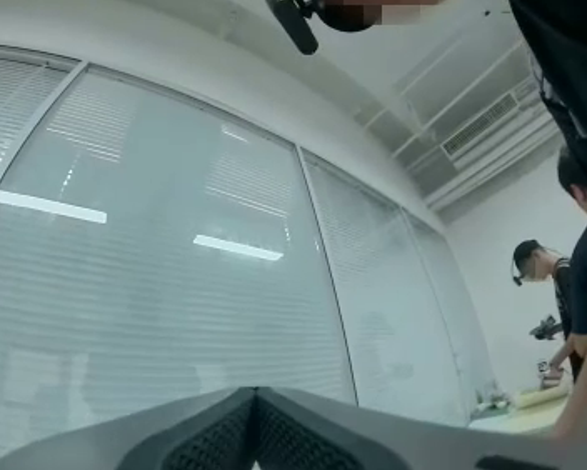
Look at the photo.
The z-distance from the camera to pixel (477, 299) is 276 centimeters.
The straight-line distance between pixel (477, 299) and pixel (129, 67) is 381 centimeters.
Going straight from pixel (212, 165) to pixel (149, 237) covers 41 centimeters.
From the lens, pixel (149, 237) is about 60 centimeters away.
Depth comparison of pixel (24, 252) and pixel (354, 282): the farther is pixel (354, 282).
